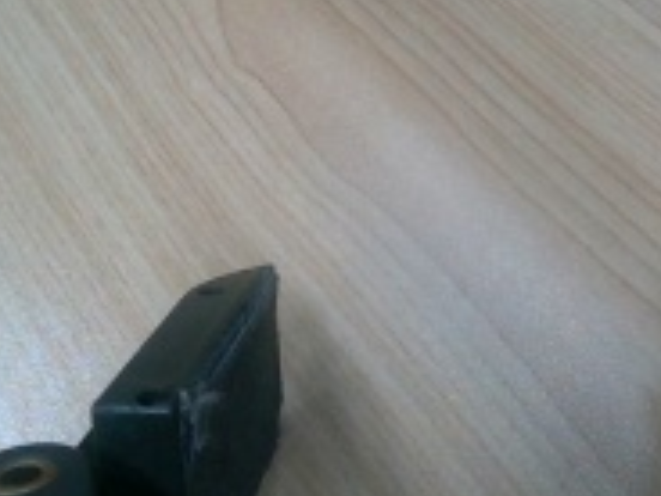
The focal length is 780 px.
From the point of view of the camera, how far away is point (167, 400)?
0.223 feet

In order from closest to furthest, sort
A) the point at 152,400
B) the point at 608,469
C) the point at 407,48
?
the point at 152,400 → the point at 608,469 → the point at 407,48

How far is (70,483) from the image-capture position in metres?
0.066

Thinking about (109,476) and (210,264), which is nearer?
(109,476)

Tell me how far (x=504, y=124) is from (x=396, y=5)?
35 millimetres

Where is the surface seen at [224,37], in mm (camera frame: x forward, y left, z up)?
(151, 19, 39)

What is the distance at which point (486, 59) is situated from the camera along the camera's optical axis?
143mm

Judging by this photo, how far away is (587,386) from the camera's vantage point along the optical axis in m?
0.107

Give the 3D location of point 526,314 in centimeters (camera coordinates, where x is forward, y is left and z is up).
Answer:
(11.4, -2.9, -1.0)

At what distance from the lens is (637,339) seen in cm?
11.0

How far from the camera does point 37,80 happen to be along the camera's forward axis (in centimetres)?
15.0

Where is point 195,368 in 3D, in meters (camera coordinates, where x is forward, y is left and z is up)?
(0.073, 0.012, -0.011)

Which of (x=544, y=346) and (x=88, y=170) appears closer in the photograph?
(x=544, y=346)

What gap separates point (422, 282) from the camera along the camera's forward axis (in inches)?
4.69

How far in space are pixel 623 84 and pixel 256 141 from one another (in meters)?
0.066

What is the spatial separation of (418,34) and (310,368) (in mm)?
70

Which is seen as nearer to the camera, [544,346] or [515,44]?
[544,346]

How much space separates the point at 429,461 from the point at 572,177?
5.4 cm

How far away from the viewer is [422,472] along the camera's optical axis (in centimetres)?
10.3

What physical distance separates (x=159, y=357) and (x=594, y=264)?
0.233 feet

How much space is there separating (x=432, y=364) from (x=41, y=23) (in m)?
0.102

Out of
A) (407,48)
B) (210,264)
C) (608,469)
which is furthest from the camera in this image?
(407,48)

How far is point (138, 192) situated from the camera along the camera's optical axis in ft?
0.439
